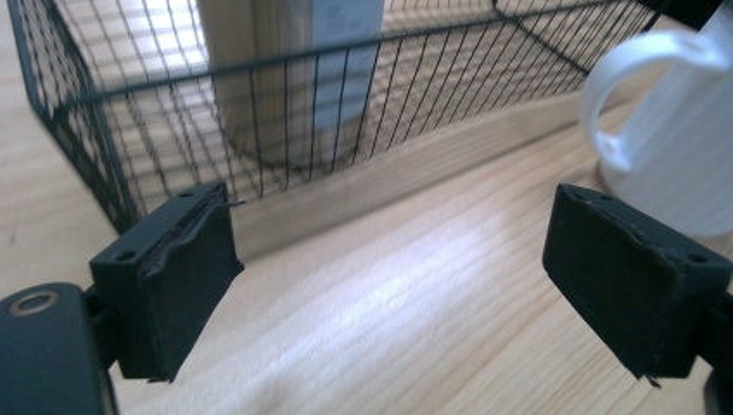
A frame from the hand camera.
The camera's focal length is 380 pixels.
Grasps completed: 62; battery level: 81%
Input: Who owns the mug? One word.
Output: Unknown
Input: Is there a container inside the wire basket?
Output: Yes, a container is standing in the wire basket.
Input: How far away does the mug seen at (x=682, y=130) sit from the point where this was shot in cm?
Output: 18.8
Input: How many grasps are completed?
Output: 62 grasps
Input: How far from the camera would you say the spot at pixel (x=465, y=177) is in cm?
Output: 22.9
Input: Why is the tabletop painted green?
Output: The tabletop isn't green; it is a light wood colour.
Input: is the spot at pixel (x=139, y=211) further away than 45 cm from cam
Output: No
